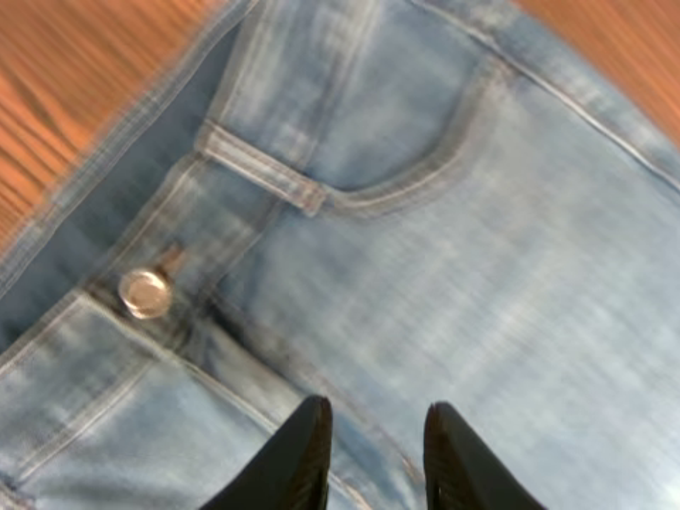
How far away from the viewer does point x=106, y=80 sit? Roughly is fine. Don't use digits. Twenty centimetres.
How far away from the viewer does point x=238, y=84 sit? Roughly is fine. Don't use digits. Twenty centimetres.
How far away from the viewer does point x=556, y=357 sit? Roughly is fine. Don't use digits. Twenty-two centimetres.
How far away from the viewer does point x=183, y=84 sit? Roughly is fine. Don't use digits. Twenty centimetres.
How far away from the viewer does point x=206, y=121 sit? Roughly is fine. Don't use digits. Twenty centimetres.
